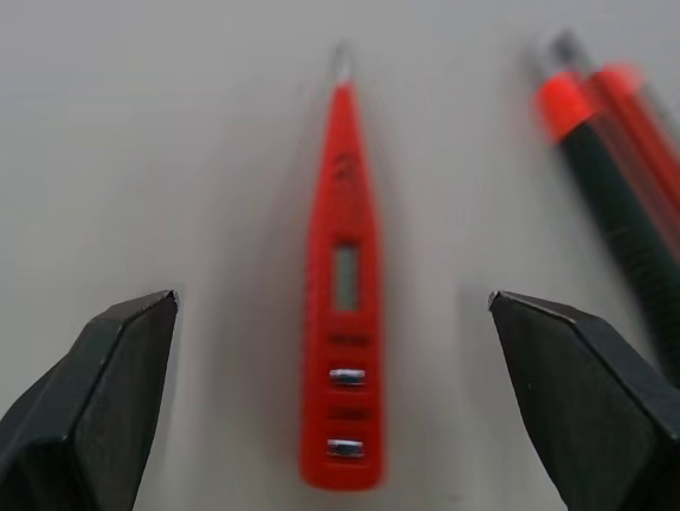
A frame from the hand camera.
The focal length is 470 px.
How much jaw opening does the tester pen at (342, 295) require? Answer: Roughly 1.6 cm.
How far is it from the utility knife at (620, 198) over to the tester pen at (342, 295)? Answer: That's roughly 8.1 cm.
